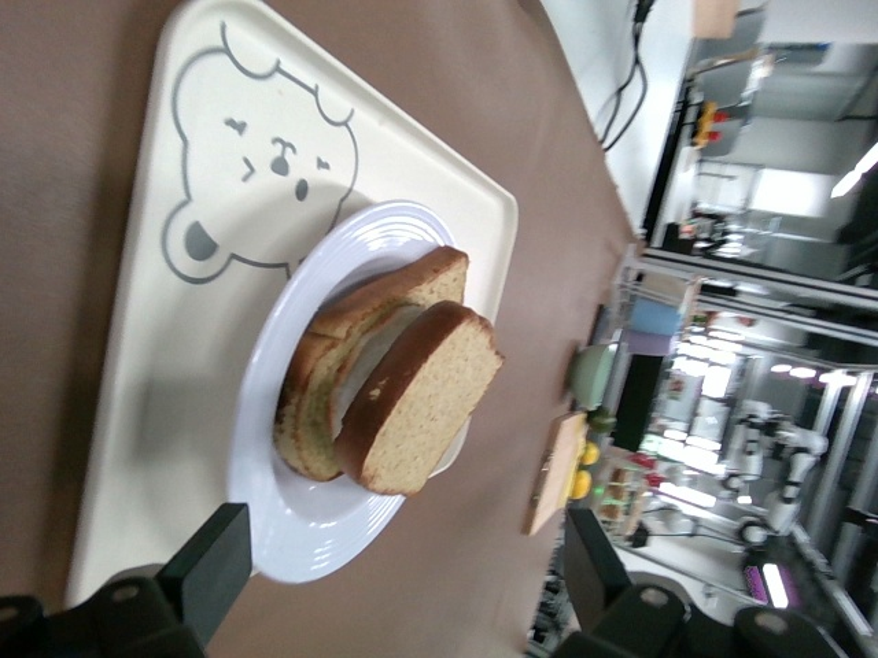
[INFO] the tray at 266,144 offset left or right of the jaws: 6.8 cm left.
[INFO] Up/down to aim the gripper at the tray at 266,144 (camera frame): Up.
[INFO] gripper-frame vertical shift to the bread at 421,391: 2.7 cm up.
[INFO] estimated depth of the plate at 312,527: 30.0 cm.
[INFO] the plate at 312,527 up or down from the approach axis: Down.
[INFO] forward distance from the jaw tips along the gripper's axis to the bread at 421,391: 9.5 cm.
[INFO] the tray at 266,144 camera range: 23.4 cm.
